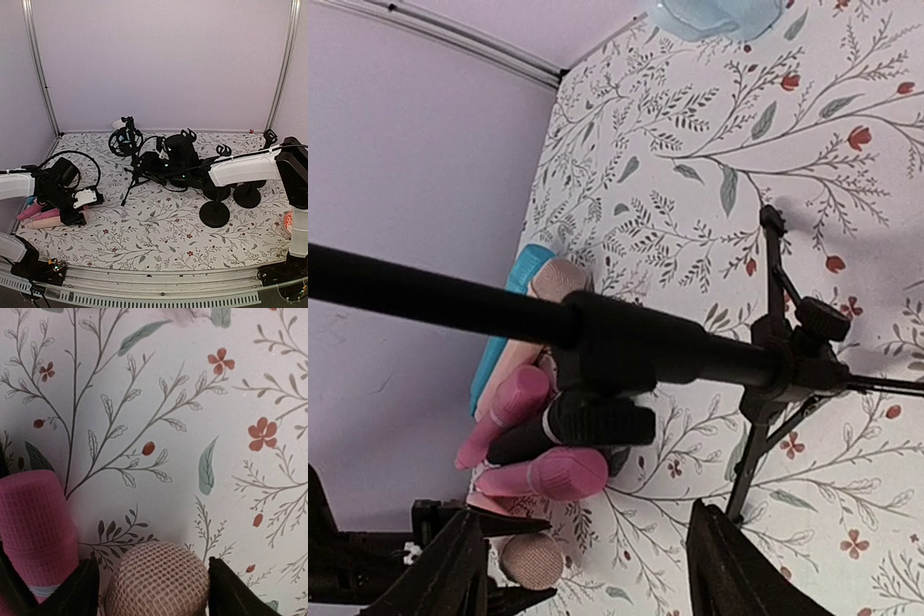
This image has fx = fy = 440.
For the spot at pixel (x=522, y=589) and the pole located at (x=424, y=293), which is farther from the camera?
The spot at pixel (x=522, y=589) is further.

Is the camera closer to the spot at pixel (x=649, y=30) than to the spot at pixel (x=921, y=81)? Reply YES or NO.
NO.

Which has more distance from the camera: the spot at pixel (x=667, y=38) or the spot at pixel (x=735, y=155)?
The farther one is the spot at pixel (x=667, y=38).

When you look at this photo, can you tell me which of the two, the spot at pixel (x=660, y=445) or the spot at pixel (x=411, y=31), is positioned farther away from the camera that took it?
The spot at pixel (x=411, y=31) is farther.

